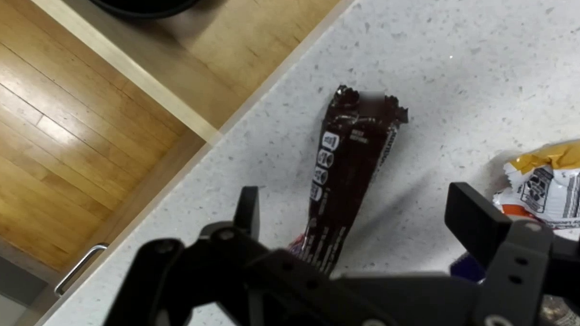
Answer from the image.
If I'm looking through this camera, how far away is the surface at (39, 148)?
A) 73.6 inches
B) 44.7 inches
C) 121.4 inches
B
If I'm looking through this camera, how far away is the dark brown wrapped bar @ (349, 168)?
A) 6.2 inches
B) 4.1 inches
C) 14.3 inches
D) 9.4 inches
A
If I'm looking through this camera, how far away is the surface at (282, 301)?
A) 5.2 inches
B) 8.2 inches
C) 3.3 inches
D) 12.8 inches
C
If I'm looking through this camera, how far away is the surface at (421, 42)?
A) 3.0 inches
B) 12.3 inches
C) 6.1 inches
C
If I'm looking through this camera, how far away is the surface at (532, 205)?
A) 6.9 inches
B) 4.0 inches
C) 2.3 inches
A
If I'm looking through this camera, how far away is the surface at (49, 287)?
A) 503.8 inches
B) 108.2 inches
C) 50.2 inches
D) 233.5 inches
C
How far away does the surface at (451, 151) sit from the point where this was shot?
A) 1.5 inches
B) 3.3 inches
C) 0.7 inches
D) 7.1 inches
D
